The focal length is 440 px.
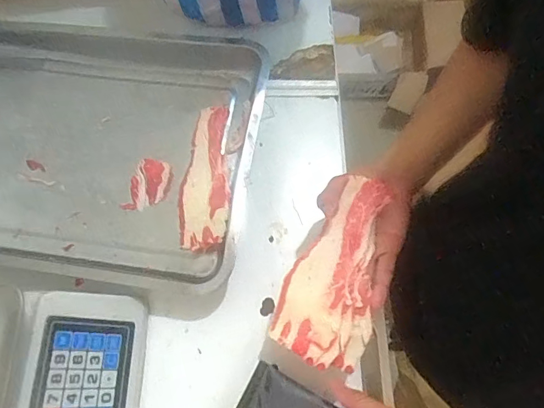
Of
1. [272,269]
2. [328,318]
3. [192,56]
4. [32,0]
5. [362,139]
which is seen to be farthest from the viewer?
[362,139]

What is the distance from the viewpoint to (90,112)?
24.29 inches

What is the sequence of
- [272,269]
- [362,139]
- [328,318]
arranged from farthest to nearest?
[362,139] > [272,269] > [328,318]

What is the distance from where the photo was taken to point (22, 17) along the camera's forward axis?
74.5 centimetres

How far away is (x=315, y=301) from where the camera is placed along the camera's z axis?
1.496ft

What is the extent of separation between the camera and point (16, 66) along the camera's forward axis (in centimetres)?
64.3

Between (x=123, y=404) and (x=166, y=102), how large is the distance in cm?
38.7

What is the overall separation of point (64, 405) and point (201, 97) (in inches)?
16.15

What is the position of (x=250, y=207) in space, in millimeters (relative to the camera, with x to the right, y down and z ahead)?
(-27, 4, 544)

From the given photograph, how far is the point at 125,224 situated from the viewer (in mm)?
555

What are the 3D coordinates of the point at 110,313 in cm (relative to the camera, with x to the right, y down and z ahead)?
(-17.6, 12.0, 48.2)

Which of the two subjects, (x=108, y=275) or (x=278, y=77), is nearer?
(x=108, y=275)

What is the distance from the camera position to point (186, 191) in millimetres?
563

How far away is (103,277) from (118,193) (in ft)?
0.430

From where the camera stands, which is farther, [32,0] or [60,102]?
[32,0]

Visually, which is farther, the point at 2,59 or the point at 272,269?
the point at 2,59

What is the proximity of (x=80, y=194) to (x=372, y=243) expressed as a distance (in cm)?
37.4

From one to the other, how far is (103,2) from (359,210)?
0.517 metres

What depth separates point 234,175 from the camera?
22.37 inches

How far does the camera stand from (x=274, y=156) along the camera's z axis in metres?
0.582

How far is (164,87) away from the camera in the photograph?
626 mm

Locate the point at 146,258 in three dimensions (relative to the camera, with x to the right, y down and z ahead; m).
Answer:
(-0.153, 0.066, 0.539)

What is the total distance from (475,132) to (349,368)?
0.296 metres
